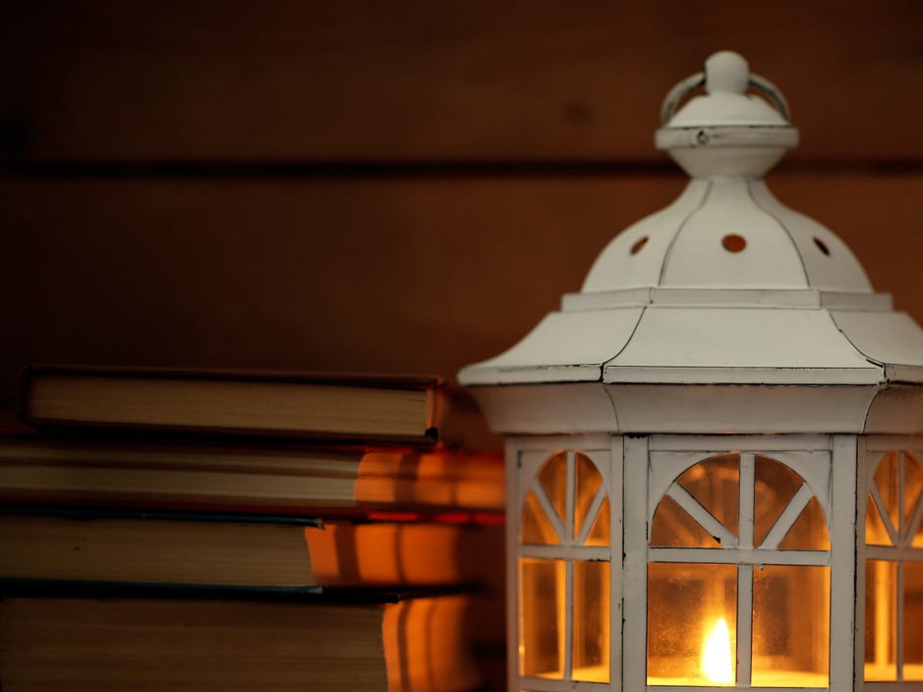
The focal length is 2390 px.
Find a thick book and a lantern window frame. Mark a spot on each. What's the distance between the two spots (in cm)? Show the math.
Thick book: pixel (251, 404), depth ~ 86.9 cm
Lantern window frame: pixel (565, 684), depth ~ 88.8 cm
Offset in the image plane ~ 15.3 cm
Depth offset = 88.8 - 86.9 = 1.9 cm
Distance = sqrt(offset in the image plane**2 + depth offset**2) = sqrt(15.3**2 + 1.9**2) = 15.4 cm
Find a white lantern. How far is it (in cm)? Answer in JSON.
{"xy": [728, 557], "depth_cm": 86.4}
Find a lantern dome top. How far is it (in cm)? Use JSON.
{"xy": [728, 305], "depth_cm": 88.0}
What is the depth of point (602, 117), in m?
1.023
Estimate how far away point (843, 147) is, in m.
1.026
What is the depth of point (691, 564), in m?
0.871
